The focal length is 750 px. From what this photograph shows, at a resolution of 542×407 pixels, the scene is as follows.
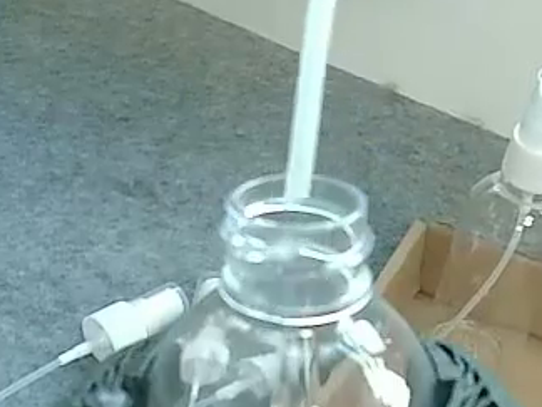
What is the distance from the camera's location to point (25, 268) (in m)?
0.356

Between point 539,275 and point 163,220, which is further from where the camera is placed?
point 163,220

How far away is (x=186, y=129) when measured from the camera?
462 millimetres

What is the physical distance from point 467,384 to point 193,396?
3.8cm

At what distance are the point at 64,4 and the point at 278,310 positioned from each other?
54.2cm

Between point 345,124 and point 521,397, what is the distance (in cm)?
22.3

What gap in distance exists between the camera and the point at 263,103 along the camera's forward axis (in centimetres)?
49.6

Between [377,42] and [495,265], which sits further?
[377,42]

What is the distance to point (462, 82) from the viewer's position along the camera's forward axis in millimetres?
493

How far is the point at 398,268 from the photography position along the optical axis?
318 millimetres

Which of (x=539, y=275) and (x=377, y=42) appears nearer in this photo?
(x=539, y=275)

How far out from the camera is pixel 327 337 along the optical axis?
3.62 inches

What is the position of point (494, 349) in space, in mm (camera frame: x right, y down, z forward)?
(95, 62, 314)

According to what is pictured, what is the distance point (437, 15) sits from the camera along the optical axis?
48.5 centimetres

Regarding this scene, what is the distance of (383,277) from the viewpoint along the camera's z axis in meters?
0.311

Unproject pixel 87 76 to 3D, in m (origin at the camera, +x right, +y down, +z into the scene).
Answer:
(-0.119, -0.083, 0.502)

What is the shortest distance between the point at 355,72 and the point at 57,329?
29.9 centimetres

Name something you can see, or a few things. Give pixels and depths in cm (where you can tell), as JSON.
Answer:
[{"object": "upright clear bottle", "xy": [285, 396]}, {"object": "capped bottle", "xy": [534, 161], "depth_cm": 25.5}]
